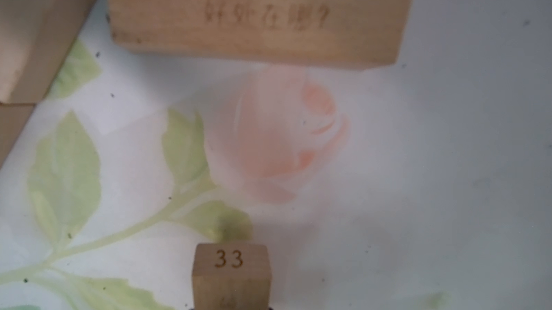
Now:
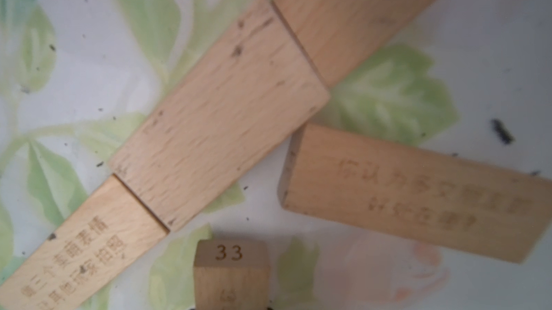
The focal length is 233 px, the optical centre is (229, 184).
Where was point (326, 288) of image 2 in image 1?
[222, 168]
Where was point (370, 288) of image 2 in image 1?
[269, 157]
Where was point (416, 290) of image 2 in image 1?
[318, 148]
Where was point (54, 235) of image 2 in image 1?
out of view
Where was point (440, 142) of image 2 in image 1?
out of view
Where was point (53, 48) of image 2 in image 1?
out of view
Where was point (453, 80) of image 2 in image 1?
out of view
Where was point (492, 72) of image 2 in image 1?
out of view
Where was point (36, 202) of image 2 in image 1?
out of view
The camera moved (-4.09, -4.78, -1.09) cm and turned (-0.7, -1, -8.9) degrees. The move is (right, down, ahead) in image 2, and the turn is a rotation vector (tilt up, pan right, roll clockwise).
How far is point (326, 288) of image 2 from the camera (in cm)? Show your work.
In image 1: (222, 168)
Lens distortion: small, but non-square pixels can throw off triangulation
Depth ≈ 9.8 cm
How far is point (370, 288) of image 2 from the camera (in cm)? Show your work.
In image 1: (269, 157)
Lens distortion: small, but non-square pixels can throw off triangulation
Depth ≈ 9.6 cm
